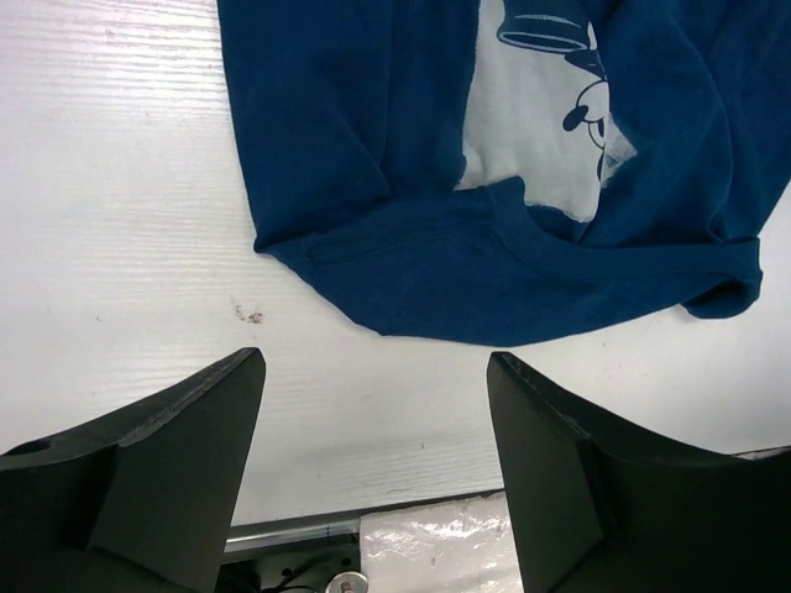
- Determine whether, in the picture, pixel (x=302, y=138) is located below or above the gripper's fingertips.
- Above.
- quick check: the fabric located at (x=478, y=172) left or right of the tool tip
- Right.
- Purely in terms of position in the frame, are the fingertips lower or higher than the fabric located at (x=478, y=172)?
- Lower.
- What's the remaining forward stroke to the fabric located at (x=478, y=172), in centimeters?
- About 16 cm.
